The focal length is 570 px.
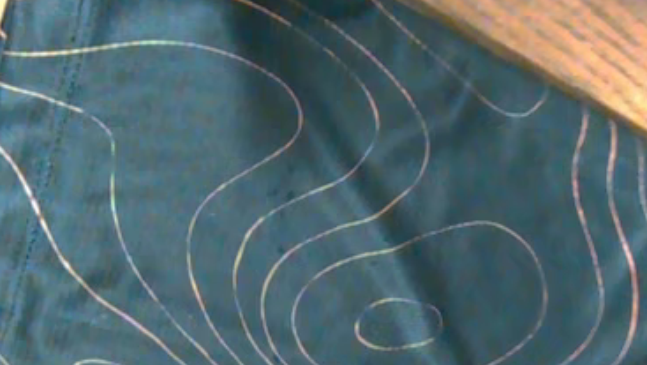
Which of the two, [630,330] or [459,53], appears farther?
[630,330]

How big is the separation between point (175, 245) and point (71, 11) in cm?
7.3

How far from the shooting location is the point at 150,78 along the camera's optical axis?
6.75 inches

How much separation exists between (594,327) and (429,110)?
0.102m

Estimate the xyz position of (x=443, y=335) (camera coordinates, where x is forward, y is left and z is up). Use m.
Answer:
(0.196, -0.042, -0.054)

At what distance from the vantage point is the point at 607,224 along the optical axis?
0.621ft

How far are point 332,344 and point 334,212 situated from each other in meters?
0.047

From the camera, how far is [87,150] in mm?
175

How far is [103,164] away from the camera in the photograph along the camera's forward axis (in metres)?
0.177

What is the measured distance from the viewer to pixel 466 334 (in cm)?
19.6

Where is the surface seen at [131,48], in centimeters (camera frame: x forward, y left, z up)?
(17.0, 5.4, 3.8)

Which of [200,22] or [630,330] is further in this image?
[630,330]

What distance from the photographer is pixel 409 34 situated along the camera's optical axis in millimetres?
172

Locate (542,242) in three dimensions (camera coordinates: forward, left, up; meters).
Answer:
(0.190, -0.075, -0.020)

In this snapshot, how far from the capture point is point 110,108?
0.567ft

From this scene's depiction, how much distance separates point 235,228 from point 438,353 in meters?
0.083

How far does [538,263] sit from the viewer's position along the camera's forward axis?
191 millimetres

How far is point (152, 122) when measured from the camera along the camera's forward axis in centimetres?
17.4

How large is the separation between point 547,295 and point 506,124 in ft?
0.208

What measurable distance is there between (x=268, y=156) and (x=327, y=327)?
0.061 metres
